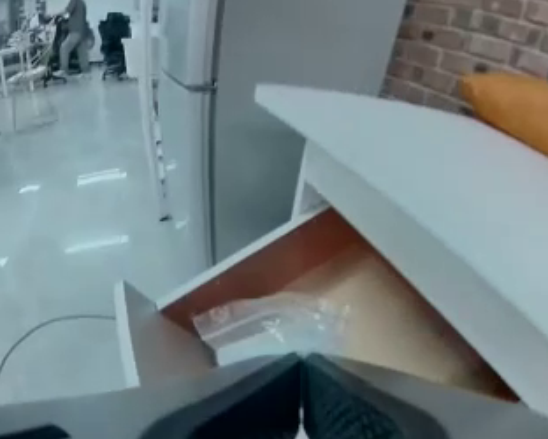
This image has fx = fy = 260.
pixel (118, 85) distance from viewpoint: 3332 millimetres
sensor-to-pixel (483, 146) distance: 241 millimetres
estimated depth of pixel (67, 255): 1114 millimetres
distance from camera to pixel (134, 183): 1559 millimetres
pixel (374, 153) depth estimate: 149 millimetres
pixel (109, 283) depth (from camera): 1026 millimetres
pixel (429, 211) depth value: 107 millimetres
